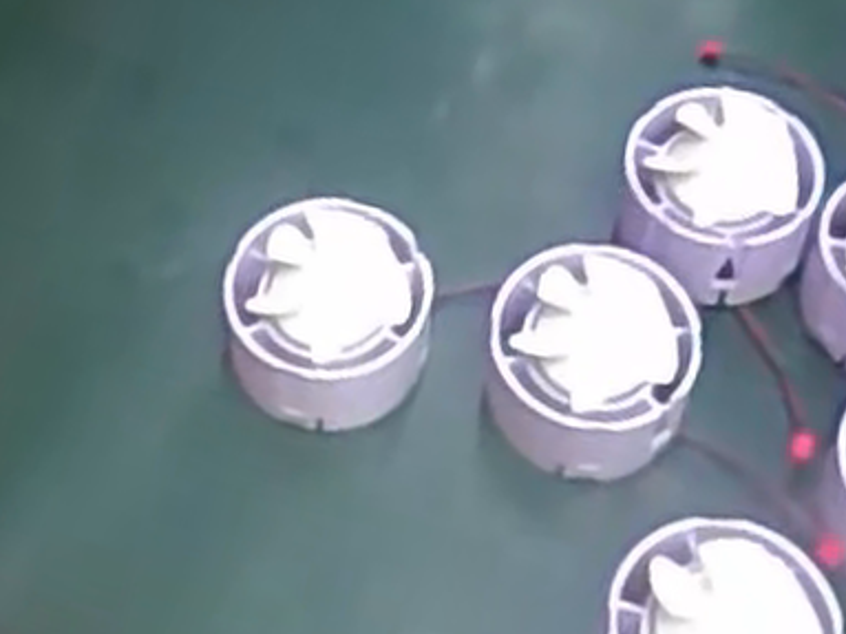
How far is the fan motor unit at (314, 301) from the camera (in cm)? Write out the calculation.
Endpoints: (328, 196), (328, 433)
Actual size ≈ 5.4 cm
Size in pixels = 433 − 196 = 237 px
Focal length ≈ 1690 px
Distance from the camera = focal length × actual size ÷ size in pixels = 1690 × 5.4 ÷ 237 = 38.5 cm
